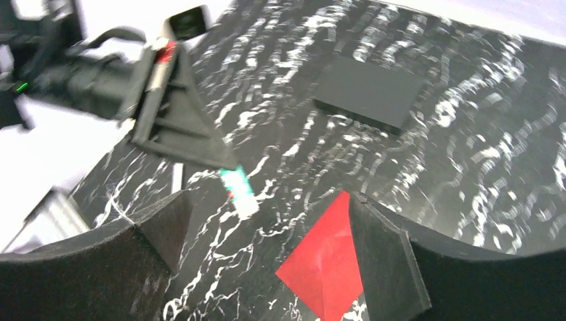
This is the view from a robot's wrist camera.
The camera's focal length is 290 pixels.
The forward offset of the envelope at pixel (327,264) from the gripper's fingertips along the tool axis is 73 millimetres.
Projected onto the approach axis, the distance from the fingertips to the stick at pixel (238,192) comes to 65 millimetres.
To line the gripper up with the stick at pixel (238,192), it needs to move 31 millimetres left.
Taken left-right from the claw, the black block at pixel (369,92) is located 154 millimetres right.
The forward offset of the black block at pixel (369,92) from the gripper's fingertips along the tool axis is 313 millimetres.
